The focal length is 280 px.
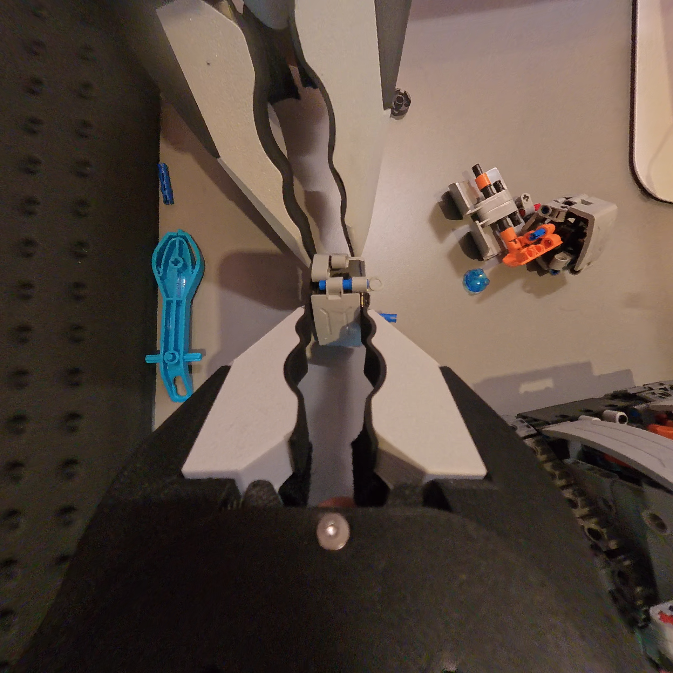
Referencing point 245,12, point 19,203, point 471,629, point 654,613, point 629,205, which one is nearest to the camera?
point 471,629

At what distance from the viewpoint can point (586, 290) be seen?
0.205 metres

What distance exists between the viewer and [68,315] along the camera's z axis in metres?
0.142

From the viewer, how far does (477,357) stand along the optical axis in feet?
0.625

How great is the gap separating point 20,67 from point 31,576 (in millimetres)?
253

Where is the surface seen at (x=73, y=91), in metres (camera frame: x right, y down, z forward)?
(-0.140, -0.130, 0.150)

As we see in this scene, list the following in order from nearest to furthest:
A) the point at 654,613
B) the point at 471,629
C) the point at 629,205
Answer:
the point at 471,629 < the point at 654,613 < the point at 629,205

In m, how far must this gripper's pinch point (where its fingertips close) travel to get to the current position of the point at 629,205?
0.247

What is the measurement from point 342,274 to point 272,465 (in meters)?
0.104

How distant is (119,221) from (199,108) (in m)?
0.086

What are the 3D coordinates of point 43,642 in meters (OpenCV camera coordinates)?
(-0.042, 0.044, 0.041)

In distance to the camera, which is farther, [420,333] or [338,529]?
[420,333]

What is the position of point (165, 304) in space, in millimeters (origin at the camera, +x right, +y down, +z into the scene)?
(-95, -18, 156)

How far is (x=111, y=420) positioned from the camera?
0.142 m

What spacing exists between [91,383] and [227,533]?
0.139 metres

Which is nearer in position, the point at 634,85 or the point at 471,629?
the point at 471,629

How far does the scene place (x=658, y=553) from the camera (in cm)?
9.9

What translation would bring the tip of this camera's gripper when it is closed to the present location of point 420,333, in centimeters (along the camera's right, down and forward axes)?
(5.5, 1.3, 3.4)

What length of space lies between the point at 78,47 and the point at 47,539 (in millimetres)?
252

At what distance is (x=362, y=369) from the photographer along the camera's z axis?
0.180 meters

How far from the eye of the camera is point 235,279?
0.174 metres

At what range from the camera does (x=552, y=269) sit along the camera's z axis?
18.9 cm

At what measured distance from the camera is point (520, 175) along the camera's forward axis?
0.675 feet

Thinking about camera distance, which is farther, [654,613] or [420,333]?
[420,333]

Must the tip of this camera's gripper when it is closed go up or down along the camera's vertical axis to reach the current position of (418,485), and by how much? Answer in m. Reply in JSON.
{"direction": "down", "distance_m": 0.047}

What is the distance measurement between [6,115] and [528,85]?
0.329 metres

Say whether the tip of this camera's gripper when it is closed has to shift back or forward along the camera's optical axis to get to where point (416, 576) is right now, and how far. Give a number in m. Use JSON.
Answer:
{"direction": "back", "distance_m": 0.108}
